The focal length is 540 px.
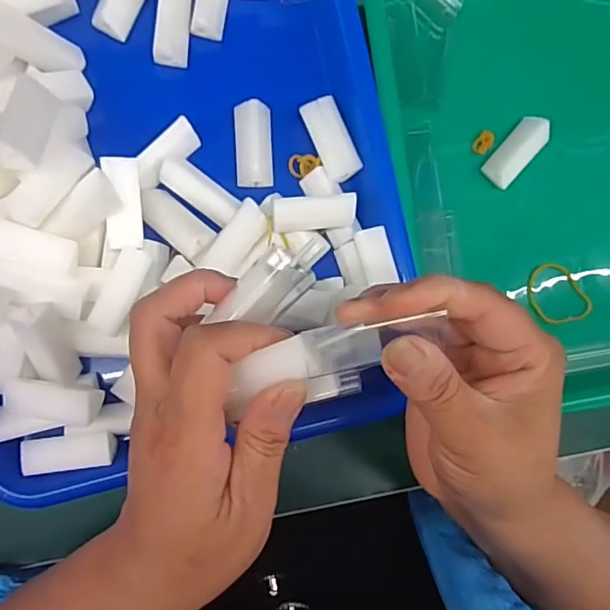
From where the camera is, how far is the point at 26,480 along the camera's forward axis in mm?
272

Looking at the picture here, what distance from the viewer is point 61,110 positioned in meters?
0.27

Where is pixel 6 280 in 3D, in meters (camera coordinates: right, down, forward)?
(-0.145, -0.011, 0.262)

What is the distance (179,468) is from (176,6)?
25.9cm

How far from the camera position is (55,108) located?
272 mm

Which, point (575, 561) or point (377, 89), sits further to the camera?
point (377, 89)

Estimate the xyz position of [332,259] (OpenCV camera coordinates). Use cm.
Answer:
(1.6, -2.5, 32.6)

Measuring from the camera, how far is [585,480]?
29.84 inches

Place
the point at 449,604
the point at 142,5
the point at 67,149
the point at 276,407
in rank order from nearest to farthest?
the point at 276,407, the point at 449,604, the point at 67,149, the point at 142,5

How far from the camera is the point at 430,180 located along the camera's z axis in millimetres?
342

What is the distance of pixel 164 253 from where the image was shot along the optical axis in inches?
11.92

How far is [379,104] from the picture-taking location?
1.050 feet

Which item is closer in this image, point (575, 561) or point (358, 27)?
point (575, 561)

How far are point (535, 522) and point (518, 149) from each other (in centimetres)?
22.5

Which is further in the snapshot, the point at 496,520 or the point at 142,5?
the point at 142,5

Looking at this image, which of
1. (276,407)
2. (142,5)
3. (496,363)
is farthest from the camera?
(142,5)

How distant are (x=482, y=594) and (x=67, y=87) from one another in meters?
0.33

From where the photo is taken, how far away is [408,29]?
346 mm

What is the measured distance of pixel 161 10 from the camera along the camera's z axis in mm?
312

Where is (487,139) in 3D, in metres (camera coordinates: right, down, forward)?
(0.114, -0.101, 0.354)

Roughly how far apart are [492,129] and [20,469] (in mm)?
341

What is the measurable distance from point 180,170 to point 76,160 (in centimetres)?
5.2

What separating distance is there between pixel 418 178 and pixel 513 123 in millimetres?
76
